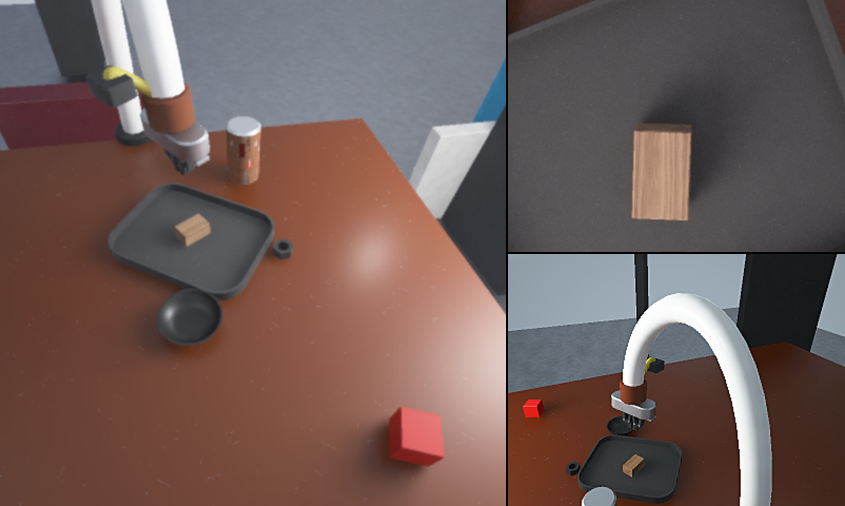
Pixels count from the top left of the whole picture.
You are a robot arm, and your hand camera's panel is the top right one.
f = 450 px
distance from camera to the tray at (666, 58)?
27.6 cm

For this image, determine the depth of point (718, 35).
27.3 cm

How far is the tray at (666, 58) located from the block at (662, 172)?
7.0 cm

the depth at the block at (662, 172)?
26.1 cm

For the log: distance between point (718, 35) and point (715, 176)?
8.9 cm

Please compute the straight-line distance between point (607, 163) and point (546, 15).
10.1 cm

